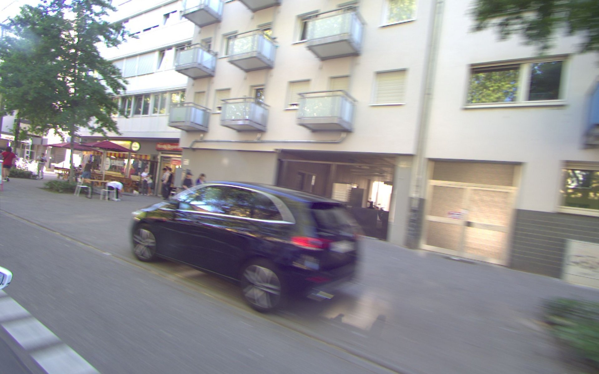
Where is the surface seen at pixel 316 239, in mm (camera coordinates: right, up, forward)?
(189, -520, 3725)

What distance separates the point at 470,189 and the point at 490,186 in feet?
1.84

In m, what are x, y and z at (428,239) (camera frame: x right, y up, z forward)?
(4.28, -1.42, 10.30)

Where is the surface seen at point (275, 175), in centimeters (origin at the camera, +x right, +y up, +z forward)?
(-113, 88, 1363)

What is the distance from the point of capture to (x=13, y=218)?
25.5ft

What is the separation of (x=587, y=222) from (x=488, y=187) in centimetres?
239

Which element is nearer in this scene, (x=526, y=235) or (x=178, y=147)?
(x=526, y=235)

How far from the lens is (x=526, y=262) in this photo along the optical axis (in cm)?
848

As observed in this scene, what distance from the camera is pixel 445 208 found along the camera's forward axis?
10022 mm

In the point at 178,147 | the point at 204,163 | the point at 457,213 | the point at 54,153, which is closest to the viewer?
the point at 457,213

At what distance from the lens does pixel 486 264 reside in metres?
9.12

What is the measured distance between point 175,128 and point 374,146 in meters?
10.6

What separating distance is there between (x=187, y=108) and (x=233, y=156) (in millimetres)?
3134

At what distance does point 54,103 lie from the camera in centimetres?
1375

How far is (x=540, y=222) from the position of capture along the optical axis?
8.38 m

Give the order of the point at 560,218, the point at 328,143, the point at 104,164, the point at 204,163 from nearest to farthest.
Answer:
the point at 560,218
the point at 328,143
the point at 204,163
the point at 104,164

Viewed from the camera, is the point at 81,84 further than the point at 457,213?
Yes

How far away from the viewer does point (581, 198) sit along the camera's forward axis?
35.9ft

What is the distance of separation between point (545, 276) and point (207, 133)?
574 inches

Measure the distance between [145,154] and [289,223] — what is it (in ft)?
66.7

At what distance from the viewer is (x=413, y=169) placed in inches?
406

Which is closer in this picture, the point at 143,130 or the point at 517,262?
the point at 517,262

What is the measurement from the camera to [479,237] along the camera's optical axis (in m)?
9.50
